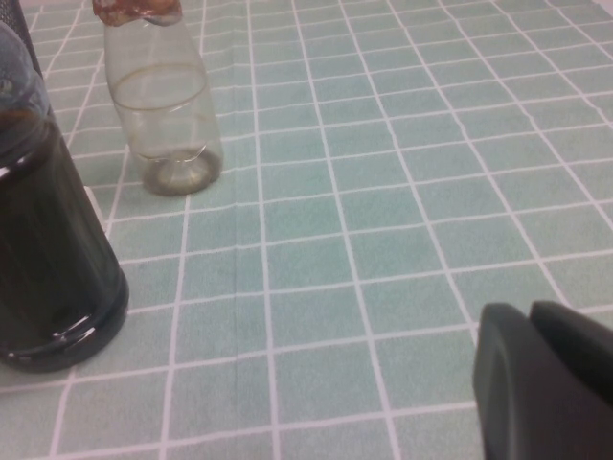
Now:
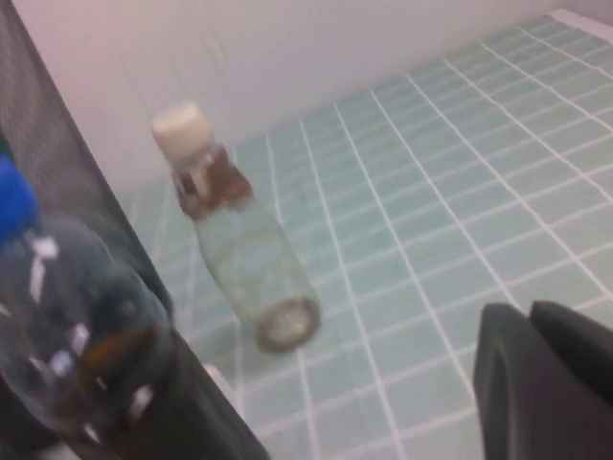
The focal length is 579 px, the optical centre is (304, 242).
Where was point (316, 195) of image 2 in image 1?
[244, 55]
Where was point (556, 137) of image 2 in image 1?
[499, 59]
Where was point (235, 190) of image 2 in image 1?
[161, 2]
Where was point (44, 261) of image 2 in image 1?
out of view
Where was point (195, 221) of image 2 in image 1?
[107, 27]
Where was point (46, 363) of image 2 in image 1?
out of view
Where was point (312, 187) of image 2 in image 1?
[241, 46]
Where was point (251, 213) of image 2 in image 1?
[173, 34]
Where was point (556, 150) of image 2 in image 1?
[496, 72]
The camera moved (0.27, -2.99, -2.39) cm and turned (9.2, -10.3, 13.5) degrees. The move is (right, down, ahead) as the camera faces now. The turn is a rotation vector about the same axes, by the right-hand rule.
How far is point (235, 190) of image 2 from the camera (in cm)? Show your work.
Match in image 1: (161, 2)
Lens distortion: small
Without the rotation = (161, 2) rotated by (-9.2, 10.3, -13.5) degrees = (234, 135)
Disparity in y = 135 - 190 = -55 px
Pixels from centre = 135 - 242 = -107 px
Depth = (focal length * move down - pixels from centre * move ahead) / disparity = (579 * (-2.99) - (-107) * (-2.39)) / (-55) = (-1731.21 - 255.73) / (-55) = -1986.94 / (-55) = 36.1 cm
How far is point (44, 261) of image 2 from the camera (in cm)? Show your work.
Match in image 1: out of view, so can't triangulate
Depth by eye ~ 23.7 cm
